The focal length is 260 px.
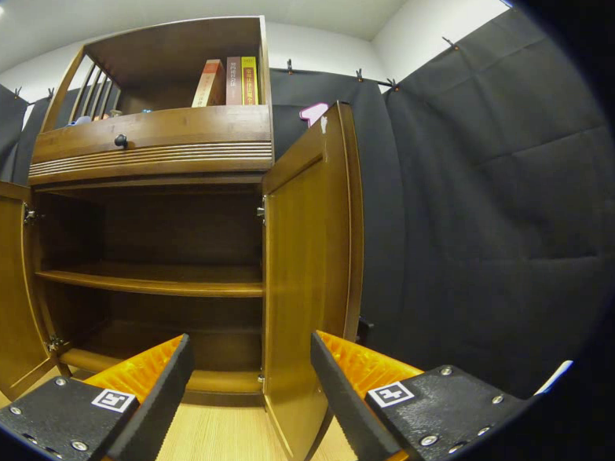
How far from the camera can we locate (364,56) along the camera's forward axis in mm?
1688

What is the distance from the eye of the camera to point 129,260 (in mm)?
693

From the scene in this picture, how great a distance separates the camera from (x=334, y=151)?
0.18m

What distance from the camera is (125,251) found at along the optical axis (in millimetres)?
689

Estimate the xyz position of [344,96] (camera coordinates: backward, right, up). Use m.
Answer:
(-1.128, 0.235, 0.764)

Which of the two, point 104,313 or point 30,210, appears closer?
point 30,210

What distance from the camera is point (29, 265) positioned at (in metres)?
0.30

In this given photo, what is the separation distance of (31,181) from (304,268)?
0.65 metres

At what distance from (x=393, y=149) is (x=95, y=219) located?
4.358 feet

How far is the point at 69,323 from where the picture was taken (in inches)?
16.81

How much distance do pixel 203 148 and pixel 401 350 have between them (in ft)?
4.12

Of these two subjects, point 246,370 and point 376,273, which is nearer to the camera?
point 246,370

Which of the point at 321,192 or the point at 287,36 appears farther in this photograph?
the point at 287,36

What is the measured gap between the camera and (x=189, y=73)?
0.72 m

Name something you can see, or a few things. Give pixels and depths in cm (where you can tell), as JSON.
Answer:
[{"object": "light wood floor", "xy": [209, 449]}, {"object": "wooden shoe cabinet", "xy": [154, 147], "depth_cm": 39.5}, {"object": "dark knob", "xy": [121, 140], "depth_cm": 36.1}]

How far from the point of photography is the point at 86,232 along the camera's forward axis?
572mm

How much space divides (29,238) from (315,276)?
63.9 centimetres

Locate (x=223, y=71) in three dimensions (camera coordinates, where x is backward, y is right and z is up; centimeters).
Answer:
(-61.3, -22.9, 57.4)
